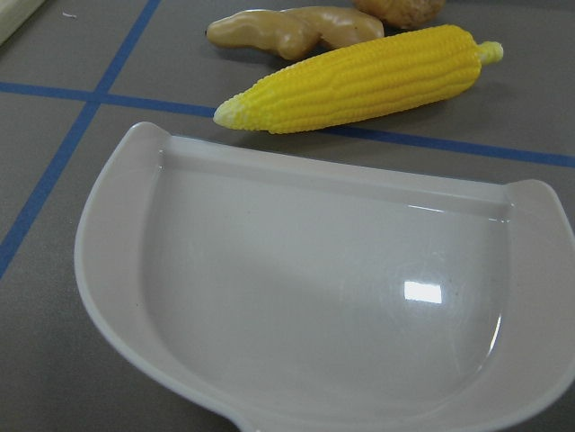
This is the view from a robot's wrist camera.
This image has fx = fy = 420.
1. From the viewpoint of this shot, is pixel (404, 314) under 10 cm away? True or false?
False
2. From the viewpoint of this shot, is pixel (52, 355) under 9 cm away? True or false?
False
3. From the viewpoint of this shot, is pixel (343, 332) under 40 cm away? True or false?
True
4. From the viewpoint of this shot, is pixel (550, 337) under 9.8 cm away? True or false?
False
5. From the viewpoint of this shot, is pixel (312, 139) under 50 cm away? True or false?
True
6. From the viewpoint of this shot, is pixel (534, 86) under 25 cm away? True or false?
False
